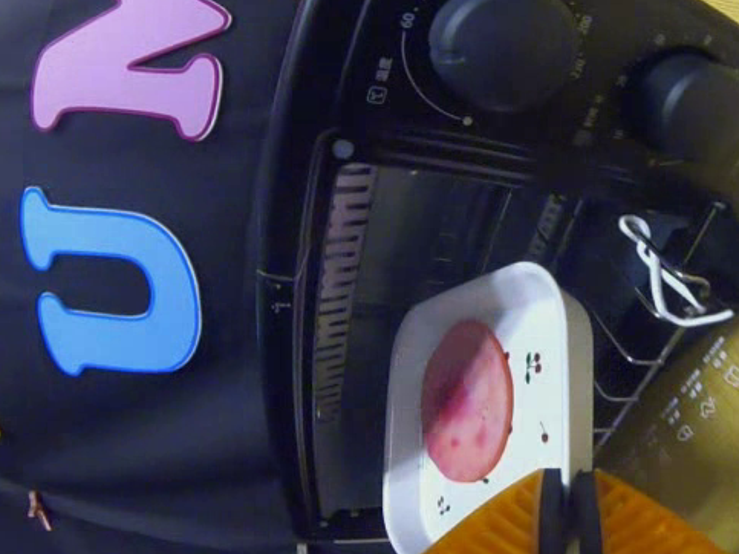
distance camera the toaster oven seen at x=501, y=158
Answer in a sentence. Its depth is about 12.4cm.
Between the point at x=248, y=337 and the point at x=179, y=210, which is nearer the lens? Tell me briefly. The point at x=179, y=210, by the look of it.
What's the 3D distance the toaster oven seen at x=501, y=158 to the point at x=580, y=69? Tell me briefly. Close to 3.4cm.
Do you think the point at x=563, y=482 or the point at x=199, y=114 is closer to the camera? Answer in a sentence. The point at x=563, y=482 is nearer.
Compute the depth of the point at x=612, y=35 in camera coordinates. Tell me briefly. Maybe 10.4cm.
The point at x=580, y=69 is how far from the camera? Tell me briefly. Close to 10.9cm.
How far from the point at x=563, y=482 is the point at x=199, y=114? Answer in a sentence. That's roughly 62.4cm.
